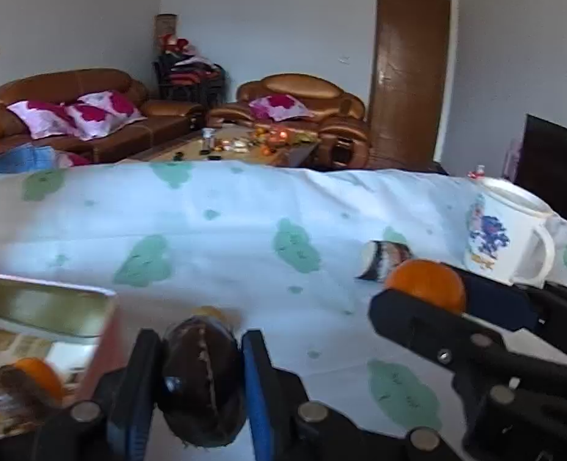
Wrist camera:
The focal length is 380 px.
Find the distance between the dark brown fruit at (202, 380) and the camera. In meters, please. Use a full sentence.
The dark brown fruit at (202, 380) appears at a camera distance of 0.09 m.
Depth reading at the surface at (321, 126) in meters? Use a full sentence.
The distance from the camera to the surface at (321, 126) comes out to 3.31 m.
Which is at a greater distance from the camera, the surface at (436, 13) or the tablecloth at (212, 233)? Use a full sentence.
When the surface at (436, 13) and the tablecloth at (212, 233) are compared by camera distance, the farther is the surface at (436, 13).
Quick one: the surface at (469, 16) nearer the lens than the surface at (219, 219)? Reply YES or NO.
NO.
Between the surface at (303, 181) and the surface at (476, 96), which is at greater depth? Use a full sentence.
Comparing the surface at (476, 96) and the surface at (303, 181), the more distant object is the surface at (476, 96).
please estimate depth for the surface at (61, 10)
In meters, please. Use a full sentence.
Along the camera's viewing axis, the surface at (61, 10) is 2.40 m out.
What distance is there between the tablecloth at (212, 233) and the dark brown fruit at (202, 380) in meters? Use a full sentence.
The distance separating the tablecloth at (212, 233) and the dark brown fruit at (202, 380) is roughly 0.26 m.
